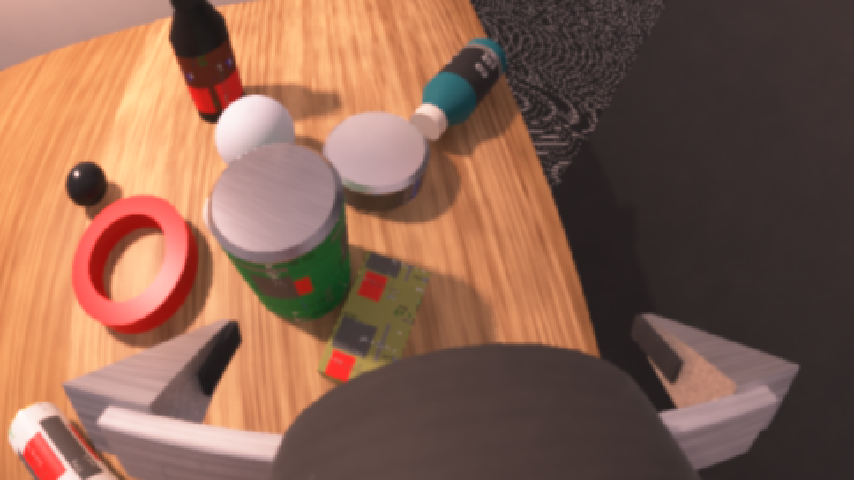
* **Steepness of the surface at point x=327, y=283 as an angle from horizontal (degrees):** 90 deg
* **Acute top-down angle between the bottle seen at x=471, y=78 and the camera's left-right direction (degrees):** 59 deg
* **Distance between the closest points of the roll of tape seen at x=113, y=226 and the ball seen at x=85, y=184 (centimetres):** 2.5cm
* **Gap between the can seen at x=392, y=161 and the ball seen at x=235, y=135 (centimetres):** 2.5cm
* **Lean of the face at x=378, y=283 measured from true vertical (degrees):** 90 deg
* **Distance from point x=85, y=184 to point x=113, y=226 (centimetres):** 5.1cm
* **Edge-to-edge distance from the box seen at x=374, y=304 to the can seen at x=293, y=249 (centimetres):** 0.6cm
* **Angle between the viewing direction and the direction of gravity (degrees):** 28 deg
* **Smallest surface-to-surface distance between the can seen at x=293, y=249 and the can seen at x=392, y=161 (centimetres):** 3.0cm
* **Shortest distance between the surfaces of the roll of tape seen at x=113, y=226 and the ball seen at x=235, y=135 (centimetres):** 5.4cm
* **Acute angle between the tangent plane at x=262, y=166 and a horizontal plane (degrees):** 0 deg
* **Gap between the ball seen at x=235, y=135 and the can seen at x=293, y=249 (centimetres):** 4.7cm
